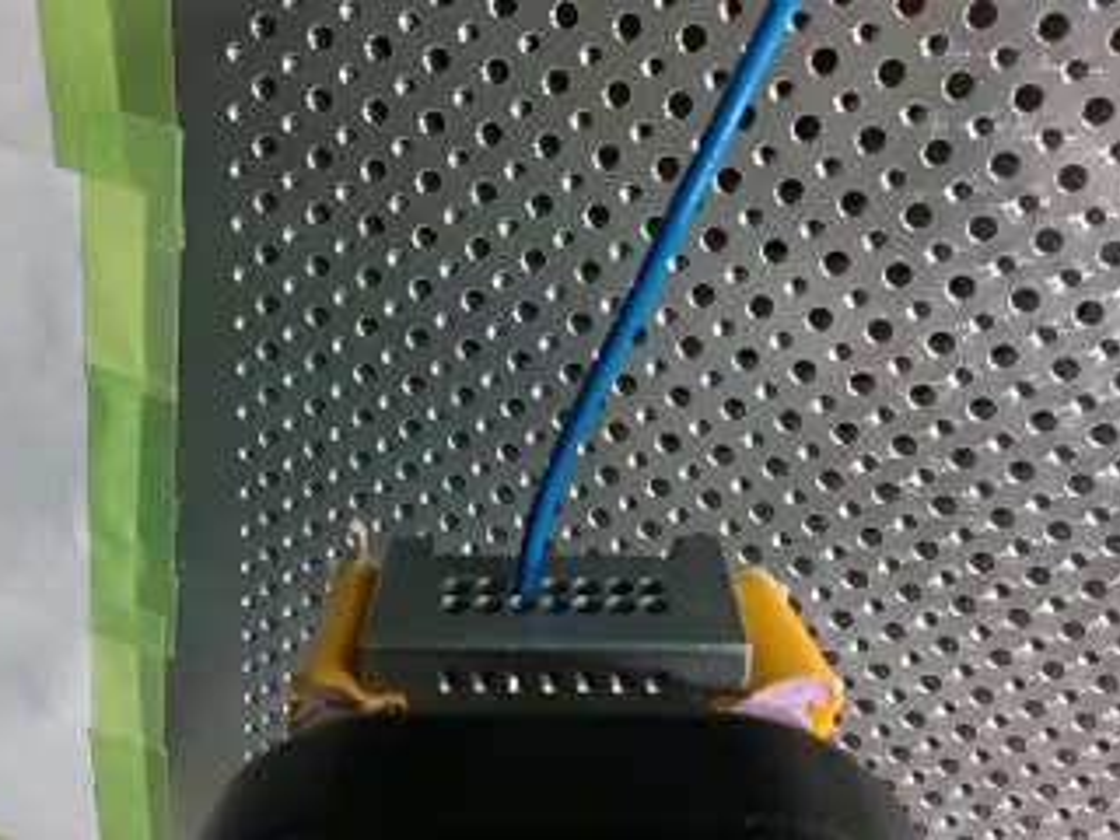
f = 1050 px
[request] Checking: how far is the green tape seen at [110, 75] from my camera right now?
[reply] 372 mm.
